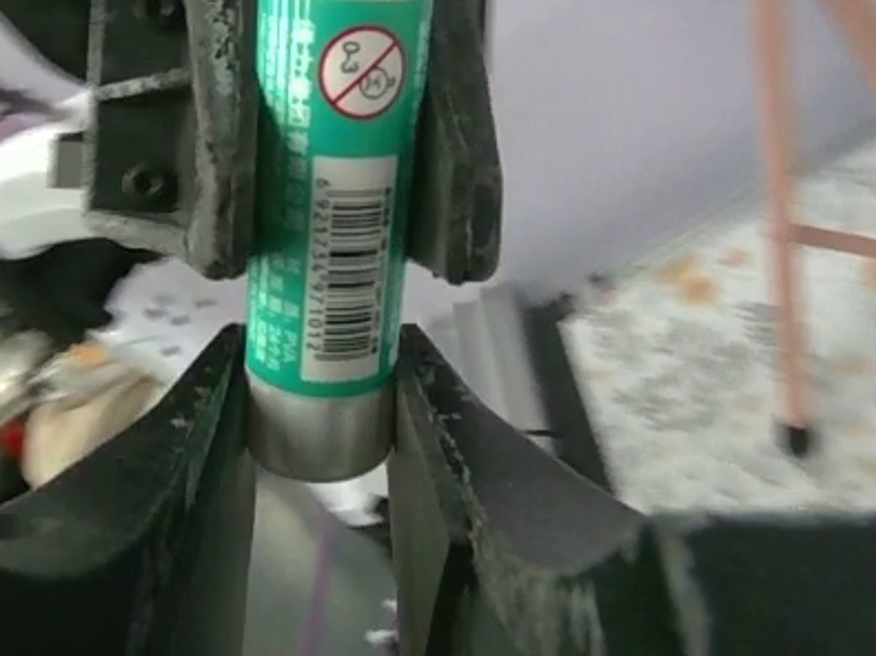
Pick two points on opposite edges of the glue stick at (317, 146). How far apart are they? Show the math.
Real size ≈ 1.7 cm
Opposite edges: (261, 141), (411, 155)
Size in pixels = √((411 − 261)² + (155 − 141)²) = 151 px
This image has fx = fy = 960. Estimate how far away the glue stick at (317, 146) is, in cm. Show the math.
Depth = focal length × real size / size in pixels = 960 × 1.7 / 151 = 10.8 cm
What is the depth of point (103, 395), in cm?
103.3
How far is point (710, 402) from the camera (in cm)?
64.3
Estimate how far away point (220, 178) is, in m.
0.10
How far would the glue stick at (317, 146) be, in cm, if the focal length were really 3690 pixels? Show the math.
Depth = focal length × real size / size in pixels = 3690 × 1.7 / 151 = 41.5 cm
